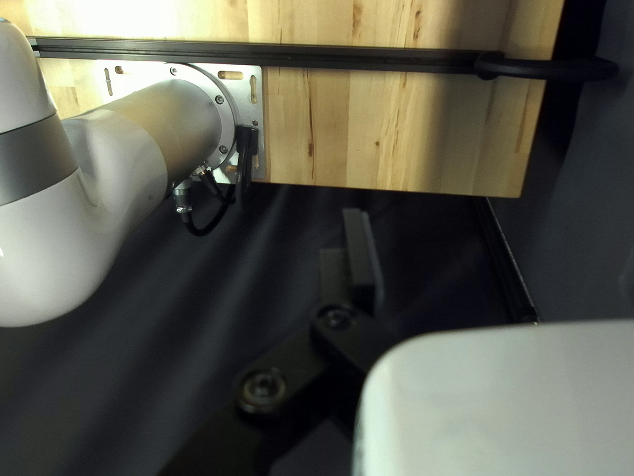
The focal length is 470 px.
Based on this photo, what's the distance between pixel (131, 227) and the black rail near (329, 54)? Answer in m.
Approx. 0.266 m

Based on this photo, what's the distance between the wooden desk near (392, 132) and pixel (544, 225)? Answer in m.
Approx. 0.288 m

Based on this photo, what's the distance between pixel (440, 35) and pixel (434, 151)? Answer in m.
Approx. 0.115 m

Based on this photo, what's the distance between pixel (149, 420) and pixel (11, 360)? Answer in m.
Approx. 0.208 m

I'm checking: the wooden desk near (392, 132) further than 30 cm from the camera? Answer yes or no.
Yes

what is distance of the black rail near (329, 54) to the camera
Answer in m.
Approx. 0.470 m

